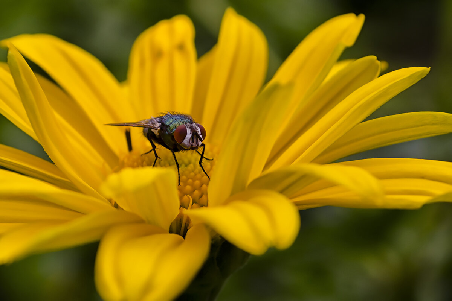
How far from the camera would you say the curled yellow petal at pixel (253, 220) is?
=> 5.0 centimeters
Guess how far the yellow petal at pixel (349, 114) is from the lens.
=> 5.6 centimeters
How far does pixel (172, 76) lie from the point of view of this shot?
=> 7.8 centimeters
Of the two, pixel (394, 174) and pixel (410, 247), which is closest to the camera?
=> Pixel (394, 174)
So how far away from us is the fly in this picture?
=> 6.9 centimeters
depth from camera for pixel (251, 140)
=> 5.5 centimeters
Report the point-to-point distance between the curled yellow petal at pixel (253, 220) and the yellow petal at pixel (349, 114).
=> 1.2 centimeters
